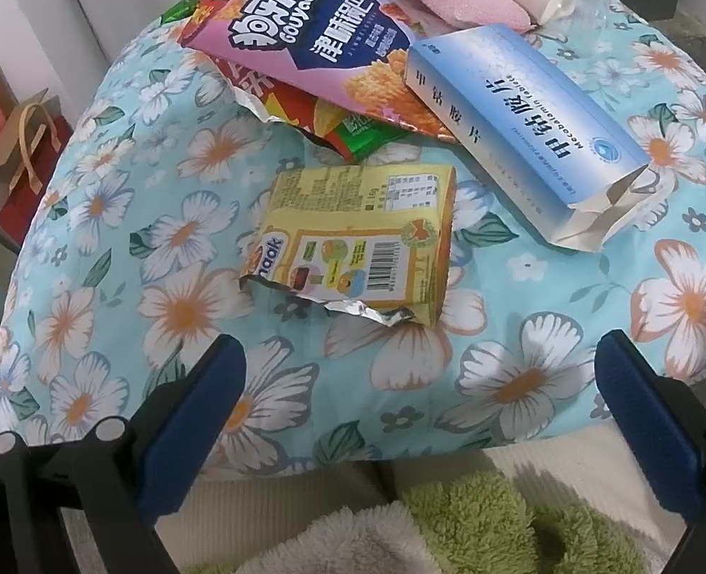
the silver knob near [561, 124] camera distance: Can't see any silver knob
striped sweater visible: No
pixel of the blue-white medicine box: [527, 128]
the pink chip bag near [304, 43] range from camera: 22.9 centimetres
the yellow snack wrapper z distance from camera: 18.5 centimetres
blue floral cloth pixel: [534, 378]
